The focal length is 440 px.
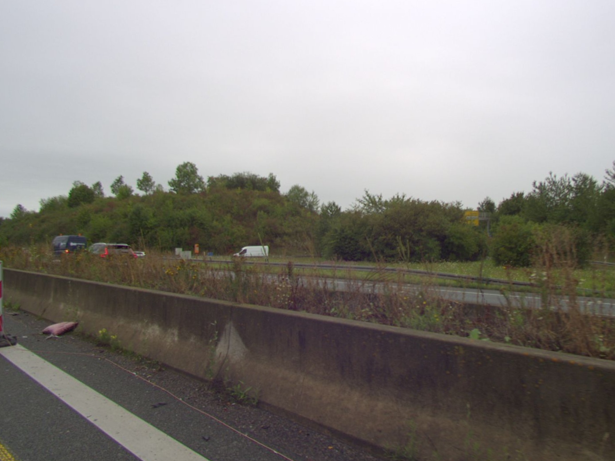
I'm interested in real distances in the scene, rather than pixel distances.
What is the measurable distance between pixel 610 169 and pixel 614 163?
882 millimetres

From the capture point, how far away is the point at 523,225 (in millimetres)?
35921

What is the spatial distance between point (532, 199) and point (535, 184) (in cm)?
314

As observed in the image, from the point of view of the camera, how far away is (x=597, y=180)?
199ft

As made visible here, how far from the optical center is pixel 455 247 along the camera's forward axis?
40.9m

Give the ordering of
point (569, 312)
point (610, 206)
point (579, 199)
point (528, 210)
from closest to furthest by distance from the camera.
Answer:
1. point (569, 312)
2. point (610, 206)
3. point (579, 199)
4. point (528, 210)

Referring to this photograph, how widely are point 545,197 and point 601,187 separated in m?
8.50

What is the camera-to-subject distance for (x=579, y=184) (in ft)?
206

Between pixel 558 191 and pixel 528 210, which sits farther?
pixel 528 210

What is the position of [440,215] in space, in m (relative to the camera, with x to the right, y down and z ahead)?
(13.97, -1.45, 42.06)

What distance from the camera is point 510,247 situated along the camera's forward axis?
32650mm

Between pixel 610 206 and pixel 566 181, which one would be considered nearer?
pixel 610 206

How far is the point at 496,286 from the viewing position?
20140 millimetres

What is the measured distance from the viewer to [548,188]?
67.5 meters

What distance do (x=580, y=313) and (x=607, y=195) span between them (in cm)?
5278

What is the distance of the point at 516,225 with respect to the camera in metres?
33.0

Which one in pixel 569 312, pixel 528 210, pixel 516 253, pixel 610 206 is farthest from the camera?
pixel 528 210

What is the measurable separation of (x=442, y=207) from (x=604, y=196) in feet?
78.4

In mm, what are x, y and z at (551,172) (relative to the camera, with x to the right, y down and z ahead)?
(40338, -8937, 67313)

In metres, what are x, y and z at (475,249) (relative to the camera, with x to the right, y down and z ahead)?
(16.99, 1.74, 40.83)

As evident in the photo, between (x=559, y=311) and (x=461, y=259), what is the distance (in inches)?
1256

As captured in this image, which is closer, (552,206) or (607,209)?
(607,209)

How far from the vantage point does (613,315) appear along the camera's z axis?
34.2ft
